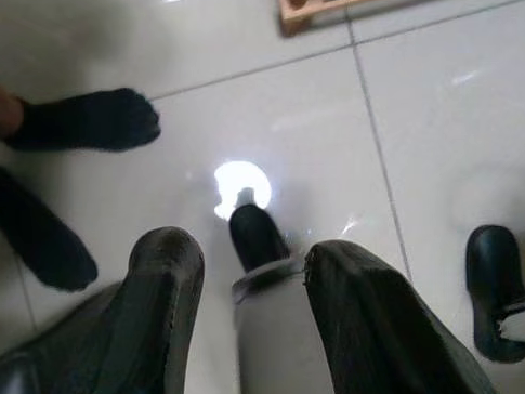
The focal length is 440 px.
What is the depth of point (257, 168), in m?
0.66
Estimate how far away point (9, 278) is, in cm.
69.7
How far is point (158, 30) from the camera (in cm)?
64.4
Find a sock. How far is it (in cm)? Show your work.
Location: (56, 241)
Opposite edges: (9, 242), (47, 208)
Size in pixels = √((47 − 9)² + (242 − 208)²) = 51 px
Physical size ≈ 7.5 cm
Depth = focal length × physical size / size in pixels = 440 × 7.5 / 51 = 64.7 cm
